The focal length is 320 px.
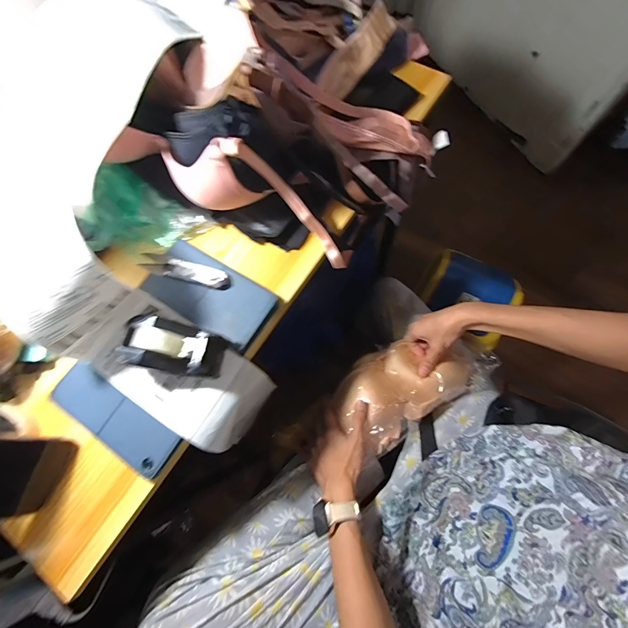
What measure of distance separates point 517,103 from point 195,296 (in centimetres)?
136.8

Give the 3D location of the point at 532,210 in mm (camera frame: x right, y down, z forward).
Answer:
(783, -371, 1146)

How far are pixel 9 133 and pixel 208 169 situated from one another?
0.213 m

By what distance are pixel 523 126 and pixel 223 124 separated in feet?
4.306

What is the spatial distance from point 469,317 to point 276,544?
398 millimetres

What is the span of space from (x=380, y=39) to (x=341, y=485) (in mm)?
605

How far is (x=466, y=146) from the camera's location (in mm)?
1160

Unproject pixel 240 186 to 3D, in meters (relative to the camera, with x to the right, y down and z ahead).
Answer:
(-0.081, -0.140, 0.351)

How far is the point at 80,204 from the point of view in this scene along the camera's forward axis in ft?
1.192

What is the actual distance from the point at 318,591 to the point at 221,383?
0.948 ft

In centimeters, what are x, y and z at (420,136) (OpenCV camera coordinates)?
(15.1, -25.2, 45.3)

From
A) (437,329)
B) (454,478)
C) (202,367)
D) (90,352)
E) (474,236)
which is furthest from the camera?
(474,236)

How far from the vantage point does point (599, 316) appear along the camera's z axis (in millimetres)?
350

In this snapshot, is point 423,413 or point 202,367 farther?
point 423,413

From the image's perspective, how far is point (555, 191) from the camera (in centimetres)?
118.8

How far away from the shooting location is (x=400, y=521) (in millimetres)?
421

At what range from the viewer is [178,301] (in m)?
0.386

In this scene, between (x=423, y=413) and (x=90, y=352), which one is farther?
(x=423, y=413)

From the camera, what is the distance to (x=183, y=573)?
0.393 m

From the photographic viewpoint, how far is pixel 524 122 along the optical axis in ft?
3.819

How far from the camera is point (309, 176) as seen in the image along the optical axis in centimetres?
38.8

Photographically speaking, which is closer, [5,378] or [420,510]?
[5,378]

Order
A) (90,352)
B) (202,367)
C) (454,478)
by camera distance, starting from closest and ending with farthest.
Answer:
1. (202,367)
2. (90,352)
3. (454,478)
